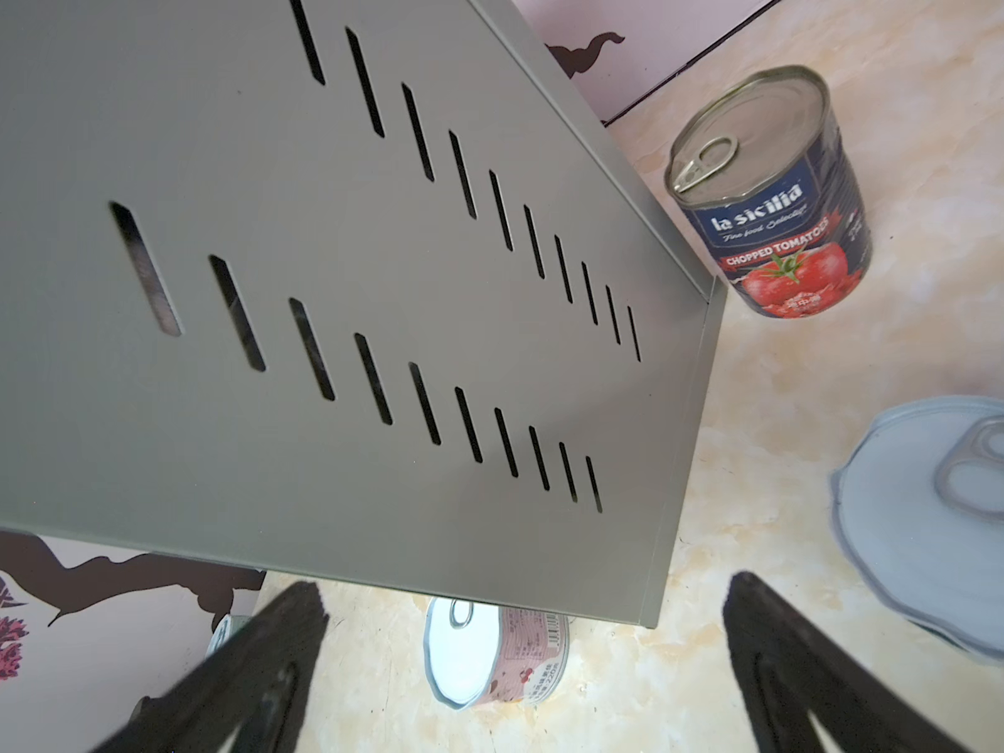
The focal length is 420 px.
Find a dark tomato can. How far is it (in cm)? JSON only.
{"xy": [758, 176], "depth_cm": 18.6}
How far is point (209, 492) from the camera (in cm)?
10.6
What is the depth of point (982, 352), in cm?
19.1
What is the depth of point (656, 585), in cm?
24.0
